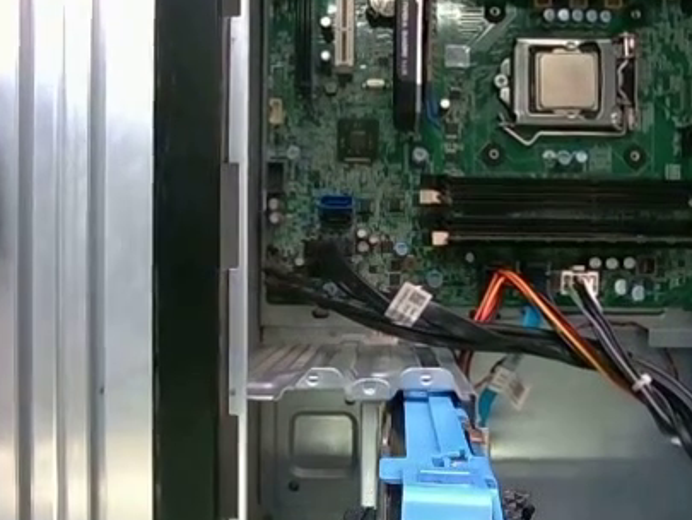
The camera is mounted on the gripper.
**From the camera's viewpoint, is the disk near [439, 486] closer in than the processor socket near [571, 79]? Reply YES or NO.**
YES.

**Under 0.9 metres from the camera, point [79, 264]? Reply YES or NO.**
YES.

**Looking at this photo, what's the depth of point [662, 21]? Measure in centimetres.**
Around 34.7 centimetres.

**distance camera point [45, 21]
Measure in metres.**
Around 0.384 metres.

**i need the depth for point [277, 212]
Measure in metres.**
Around 0.355 metres.

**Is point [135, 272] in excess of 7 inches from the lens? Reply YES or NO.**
YES.

